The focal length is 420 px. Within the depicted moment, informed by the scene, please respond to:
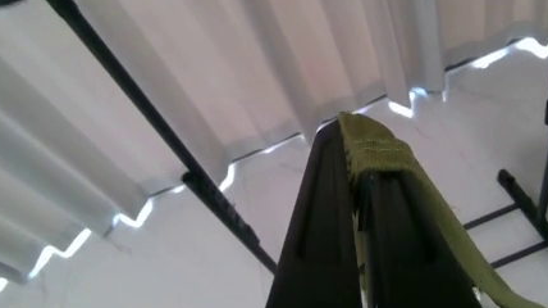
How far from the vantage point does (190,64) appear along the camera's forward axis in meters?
1.459

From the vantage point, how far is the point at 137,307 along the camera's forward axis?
5.093ft

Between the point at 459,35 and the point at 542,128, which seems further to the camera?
the point at 459,35

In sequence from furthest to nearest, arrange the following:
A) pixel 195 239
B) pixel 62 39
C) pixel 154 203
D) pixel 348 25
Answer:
pixel 154 203 → pixel 195 239 → pixel 348 25 → pixel 62 39

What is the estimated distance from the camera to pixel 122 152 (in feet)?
5.458

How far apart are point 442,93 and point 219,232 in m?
1.052

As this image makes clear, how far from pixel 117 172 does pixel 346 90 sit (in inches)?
38.54

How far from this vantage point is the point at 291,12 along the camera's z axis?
138.3 cm

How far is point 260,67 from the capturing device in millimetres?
1503

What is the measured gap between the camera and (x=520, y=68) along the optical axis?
156.6cm

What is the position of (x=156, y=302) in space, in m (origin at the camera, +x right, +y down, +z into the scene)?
(-0.410, 0.527, 1.531)

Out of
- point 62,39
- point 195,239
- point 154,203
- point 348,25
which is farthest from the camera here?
point 154,203

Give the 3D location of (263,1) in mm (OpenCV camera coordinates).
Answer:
(-30, -490, 1333)

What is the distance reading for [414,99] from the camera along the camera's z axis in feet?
5.494

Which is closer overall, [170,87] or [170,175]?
[170,87]

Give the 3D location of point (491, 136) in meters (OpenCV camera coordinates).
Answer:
(0.785, -0.062, 1.422)

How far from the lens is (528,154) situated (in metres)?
1.321

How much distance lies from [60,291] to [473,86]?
1.847 meters

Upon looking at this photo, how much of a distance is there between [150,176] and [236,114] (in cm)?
46.1

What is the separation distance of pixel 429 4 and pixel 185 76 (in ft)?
2.890

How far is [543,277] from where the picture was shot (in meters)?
1.078

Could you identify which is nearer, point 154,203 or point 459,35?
point 459,35

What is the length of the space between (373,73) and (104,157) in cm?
110.0
